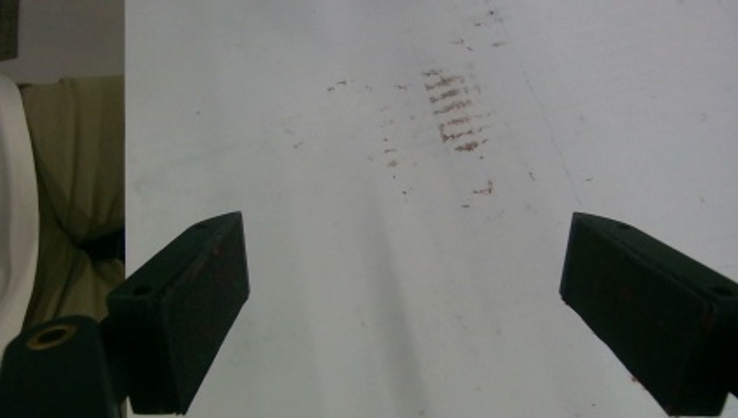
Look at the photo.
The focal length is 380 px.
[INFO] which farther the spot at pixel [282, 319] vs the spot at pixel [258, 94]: spot at pixel [258, 94]
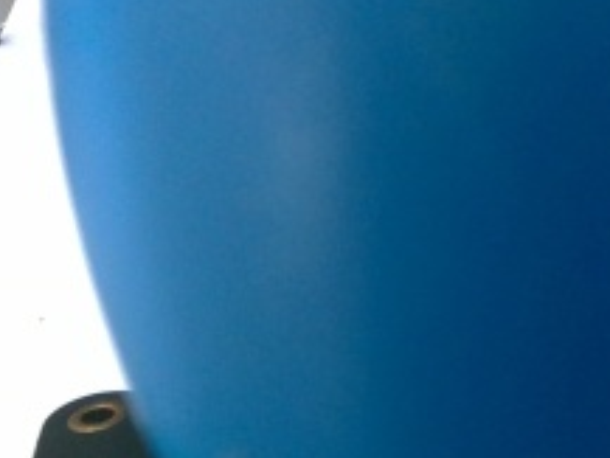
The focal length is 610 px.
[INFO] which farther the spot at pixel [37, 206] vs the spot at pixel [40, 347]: spot at pixel [37, 206]
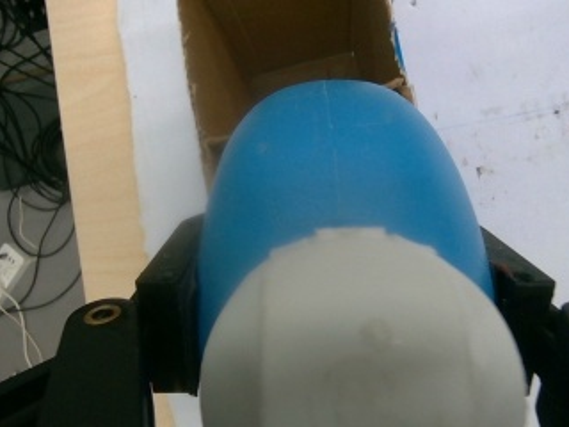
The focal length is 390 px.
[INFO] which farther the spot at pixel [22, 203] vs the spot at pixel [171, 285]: spot at pixel [22, 203]
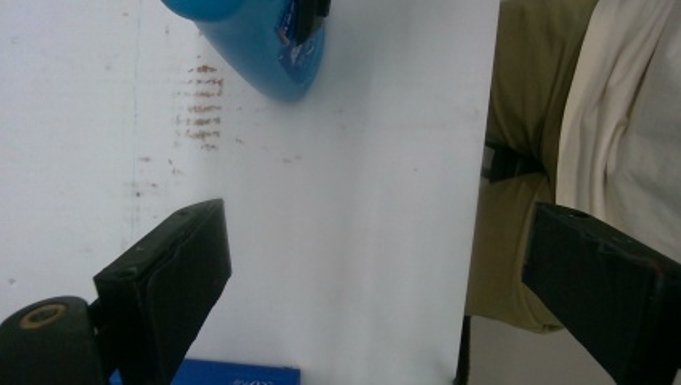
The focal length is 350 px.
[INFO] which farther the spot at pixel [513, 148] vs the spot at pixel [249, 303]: spot at pixel [513, 148]
